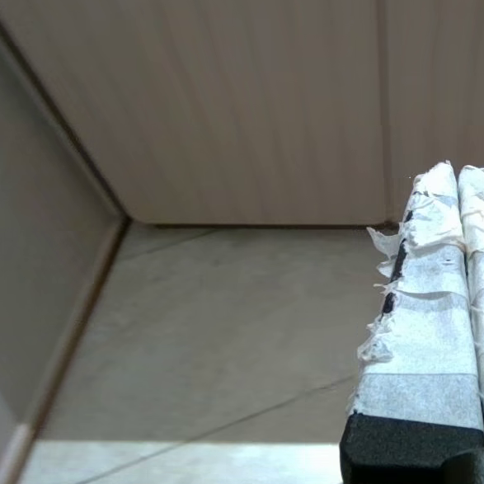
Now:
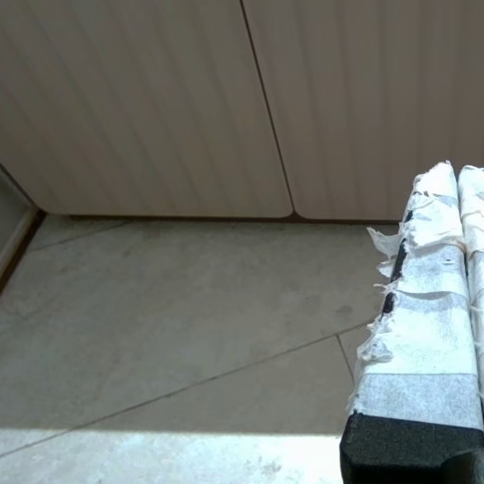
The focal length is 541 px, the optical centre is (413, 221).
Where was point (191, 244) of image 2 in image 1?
[281, 252]
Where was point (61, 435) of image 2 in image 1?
[176, 448]
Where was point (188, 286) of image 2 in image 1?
[283, 295]
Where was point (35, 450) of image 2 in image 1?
[151, 463]
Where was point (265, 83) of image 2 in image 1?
[388, 91]
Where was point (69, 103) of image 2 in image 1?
[183, 112]
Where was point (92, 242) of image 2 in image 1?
[181, 252]
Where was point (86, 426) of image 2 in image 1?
[199, 439]
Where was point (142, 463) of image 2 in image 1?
[261, 476]
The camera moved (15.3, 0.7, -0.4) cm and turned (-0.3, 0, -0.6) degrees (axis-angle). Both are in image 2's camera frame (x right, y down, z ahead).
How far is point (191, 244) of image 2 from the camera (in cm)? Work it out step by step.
In image 1: (281, 252)
Lens distortion: small
Corrected for the turn = (281, 252) rotated by (0.3, 0, 0.6) degrees = (281, 248)
Shift in x = 281 − 191 = 90 px
Pixels from centre = 281 − 413 = -132 px
Depth = (focal length × move right − pixels from centre × move ahead) / shift = (541 × 15.3 − (-132) × (-0.4)) / 90 = (8277.3 − 52.8) / 90 = 8224.5 / 90 = 91.4 cm
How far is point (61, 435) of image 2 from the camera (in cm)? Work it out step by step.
In image 1: (176, 448)
Lens distortion: small
Corrected for the turn = (176, 448) rotated by (0.3, 0, 0.6) degrees = (174, 442)
Shift in x = 174 − 61 = 113 px
Pixels from centre = 174 − 413 = -239 px
Depth = (focal length × move right − pixels from centre × move ahead) / shift = (541 × 15.3 − (-239) × (-0.4)) / 113 = (8277.3 − 95.6) / 113 = 8181.7 / 113 = 72.4 cm
